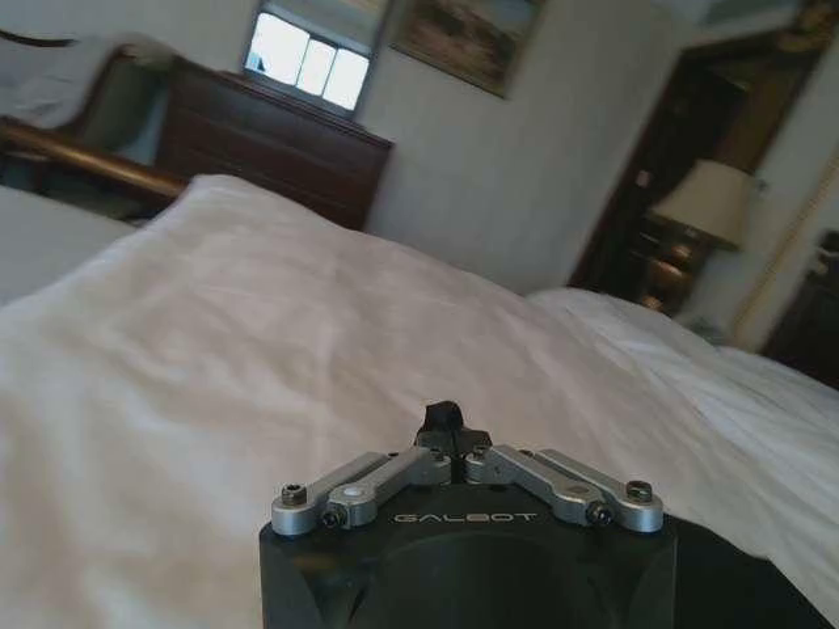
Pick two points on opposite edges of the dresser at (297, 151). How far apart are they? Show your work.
Actual size: about 110.7 cm
Endpoints: (166, 111), (379, 177)
Apparent size = sqrt((379 - 166)^2 + (177 - 111)^2) = 223 px
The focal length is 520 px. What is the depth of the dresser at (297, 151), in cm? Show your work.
Distance = focal length * actual size / apparent size = 520 * 110.7 / 223 = 258.1 cm
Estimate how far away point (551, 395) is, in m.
0.761
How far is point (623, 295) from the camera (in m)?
3.626
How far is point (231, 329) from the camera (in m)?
0.563
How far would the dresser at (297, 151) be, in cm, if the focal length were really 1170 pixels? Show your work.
Distance = focal length * actual size / apparent size = 1170 * 110.7 / 223 = 580.8 cm
